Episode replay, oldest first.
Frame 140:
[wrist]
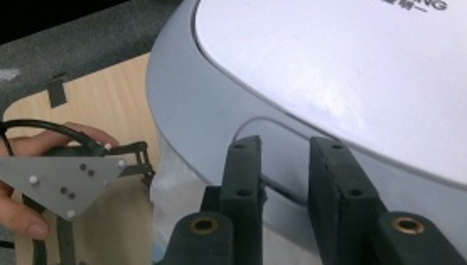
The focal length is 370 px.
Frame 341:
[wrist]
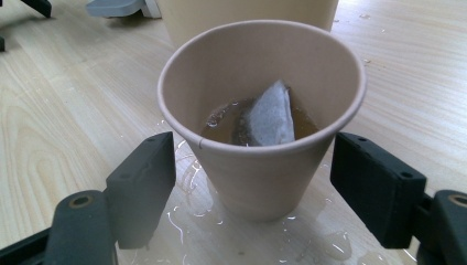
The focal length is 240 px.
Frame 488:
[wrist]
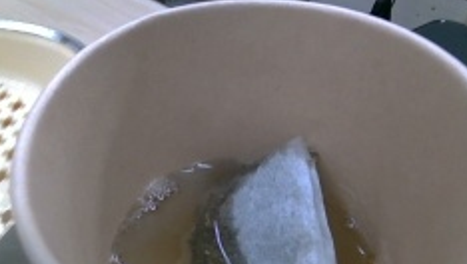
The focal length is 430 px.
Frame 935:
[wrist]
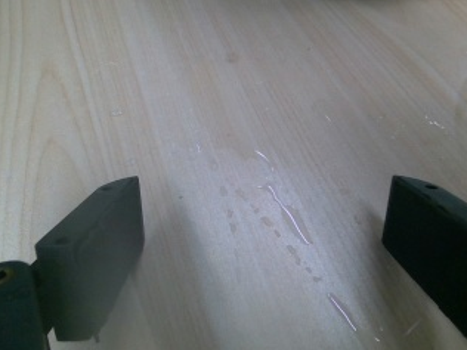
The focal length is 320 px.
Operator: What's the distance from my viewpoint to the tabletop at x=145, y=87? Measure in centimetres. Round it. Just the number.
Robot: 14
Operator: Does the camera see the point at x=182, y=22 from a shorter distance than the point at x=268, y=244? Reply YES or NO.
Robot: NO
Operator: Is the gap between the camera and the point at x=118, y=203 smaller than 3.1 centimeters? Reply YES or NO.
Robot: NO
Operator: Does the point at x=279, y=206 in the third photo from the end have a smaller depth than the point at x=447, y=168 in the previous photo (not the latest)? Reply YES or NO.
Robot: NO
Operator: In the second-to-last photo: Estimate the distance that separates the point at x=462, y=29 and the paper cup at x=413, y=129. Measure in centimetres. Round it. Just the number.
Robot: 116
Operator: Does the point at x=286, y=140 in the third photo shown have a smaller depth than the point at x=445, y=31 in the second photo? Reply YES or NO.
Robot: YES
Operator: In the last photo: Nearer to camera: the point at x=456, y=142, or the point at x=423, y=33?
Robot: point at x=456, y=142
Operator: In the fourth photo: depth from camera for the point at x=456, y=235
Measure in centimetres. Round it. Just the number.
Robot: 7
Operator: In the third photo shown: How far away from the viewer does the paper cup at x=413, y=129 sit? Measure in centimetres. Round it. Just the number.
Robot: 9
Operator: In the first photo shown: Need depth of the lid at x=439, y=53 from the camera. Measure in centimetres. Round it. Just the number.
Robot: 14
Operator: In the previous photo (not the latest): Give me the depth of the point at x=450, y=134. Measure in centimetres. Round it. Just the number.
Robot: 8
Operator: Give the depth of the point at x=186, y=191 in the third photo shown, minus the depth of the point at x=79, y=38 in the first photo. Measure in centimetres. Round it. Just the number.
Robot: -146
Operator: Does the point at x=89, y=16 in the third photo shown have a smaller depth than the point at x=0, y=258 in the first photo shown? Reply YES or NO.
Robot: YES
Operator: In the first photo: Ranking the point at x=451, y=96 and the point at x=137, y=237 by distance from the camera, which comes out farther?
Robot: point at x=137, y=237
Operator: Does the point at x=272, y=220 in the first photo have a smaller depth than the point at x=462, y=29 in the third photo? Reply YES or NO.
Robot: YES
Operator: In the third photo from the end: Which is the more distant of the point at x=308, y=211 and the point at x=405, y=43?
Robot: point at x=405, y=43
